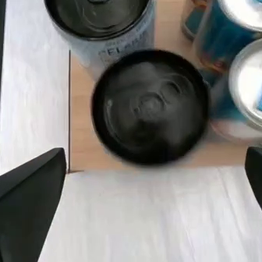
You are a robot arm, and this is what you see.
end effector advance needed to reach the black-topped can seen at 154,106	0.015 m
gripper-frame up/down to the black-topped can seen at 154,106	up: 0.021 m
